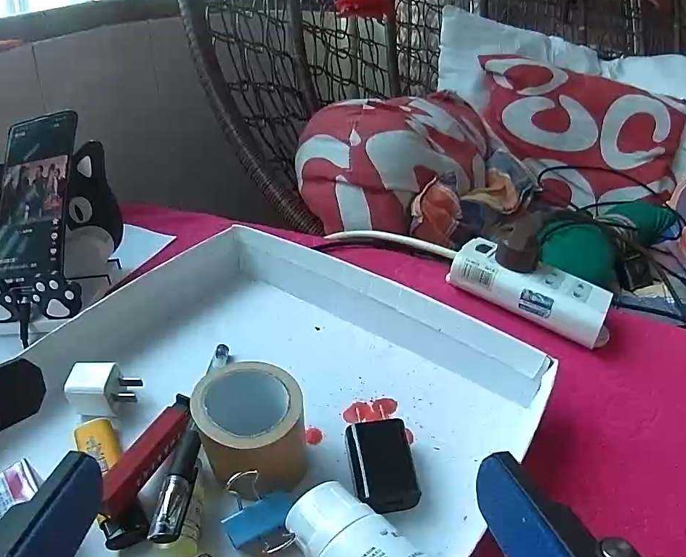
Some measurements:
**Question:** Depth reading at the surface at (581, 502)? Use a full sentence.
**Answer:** The z-distance from the camera to the surface at (581, 502) is 18.8 centimeters.

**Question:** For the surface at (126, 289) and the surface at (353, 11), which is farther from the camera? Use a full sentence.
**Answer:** In this photo, of the surface at (126, 289) and the surface at (353, 11), the more distant one is the surface at (353, 11).

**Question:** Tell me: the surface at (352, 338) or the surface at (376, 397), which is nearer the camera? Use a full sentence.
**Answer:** Between the surface at (352, 338) and the surface at (376, 397), the lens is nearest to the surface at (376, 397).

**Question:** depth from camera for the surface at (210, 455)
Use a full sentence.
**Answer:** From where the picture was taken, the surface at (210, 455) is about 18.5 centimeters away.

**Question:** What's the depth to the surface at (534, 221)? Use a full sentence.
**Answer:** The surface at (534, 221) has a depth from the camera of 32.3 centimeters.

